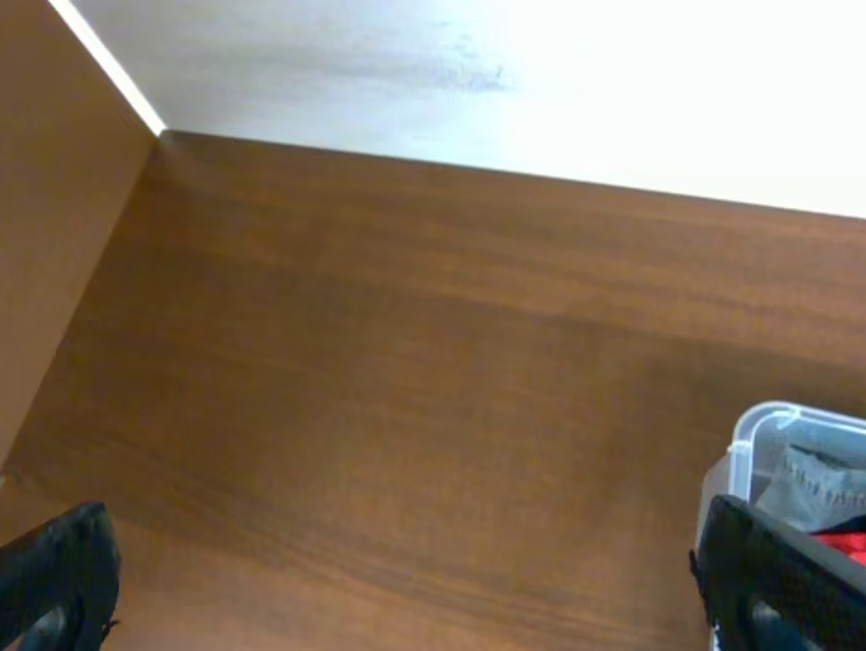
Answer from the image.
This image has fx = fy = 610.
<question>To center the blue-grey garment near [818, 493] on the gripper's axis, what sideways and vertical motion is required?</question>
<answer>26 cm to the right, then 20 cm down</answer>
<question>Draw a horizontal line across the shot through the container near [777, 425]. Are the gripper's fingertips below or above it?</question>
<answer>below</answer>
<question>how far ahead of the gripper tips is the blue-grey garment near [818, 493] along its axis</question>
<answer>approx. 23 cm</answer>
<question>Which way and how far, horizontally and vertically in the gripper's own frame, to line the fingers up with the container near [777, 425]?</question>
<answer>23 cm to the right, then 16 cm down</answer>
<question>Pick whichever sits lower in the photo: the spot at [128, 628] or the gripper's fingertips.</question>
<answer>the spot at [128, 628]</answer>
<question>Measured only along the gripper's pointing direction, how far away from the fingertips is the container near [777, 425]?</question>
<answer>approx. 24 cm</answer>
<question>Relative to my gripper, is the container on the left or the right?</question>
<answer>right</answer>
